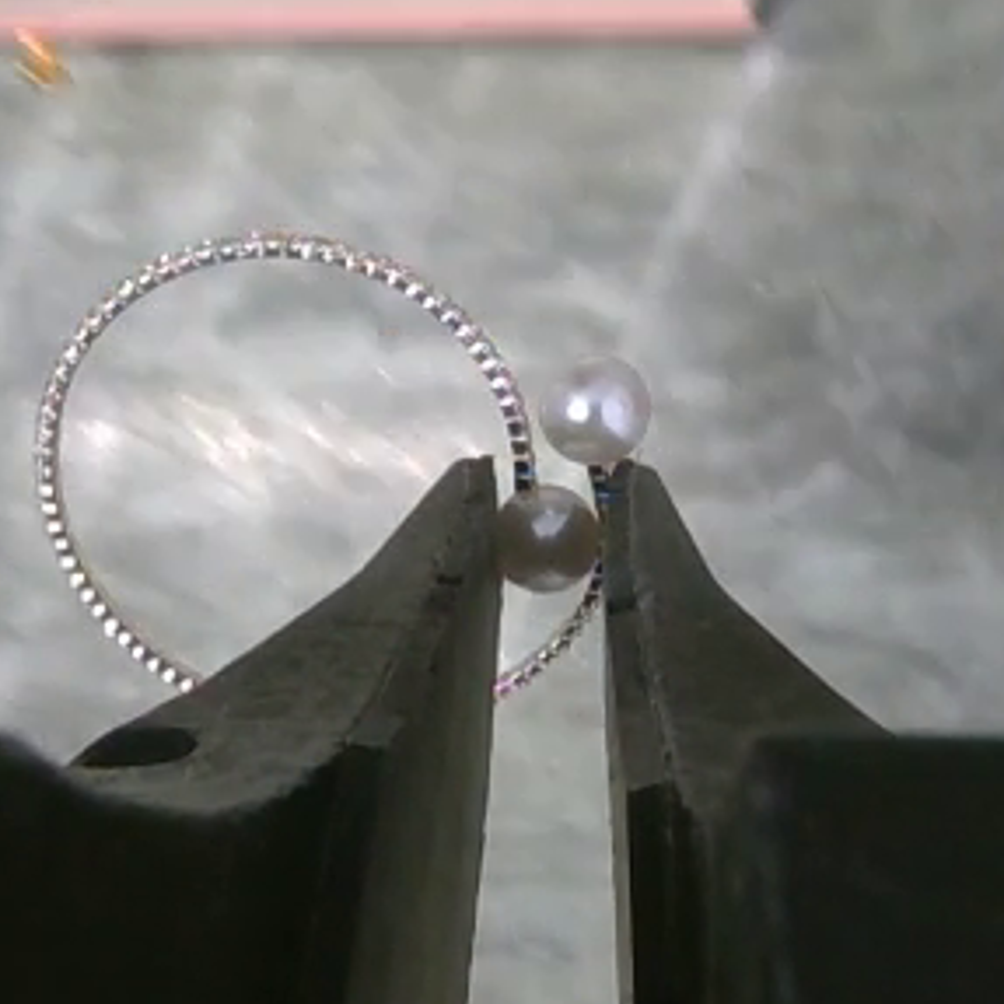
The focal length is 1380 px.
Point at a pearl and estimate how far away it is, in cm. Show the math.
Position in the image: (547, 526)
Edge pixels: (549, 484), (549, 589)
Span in pixels = 589 - 484 = 105 px
True span ~ 1.1 cm
Depth = focal length * true span / span in pixels = 1380 * 1.1 / 105 = 14.5 cm
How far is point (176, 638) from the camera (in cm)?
24.6
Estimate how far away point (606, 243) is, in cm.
22.3
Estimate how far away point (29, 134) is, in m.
0.23
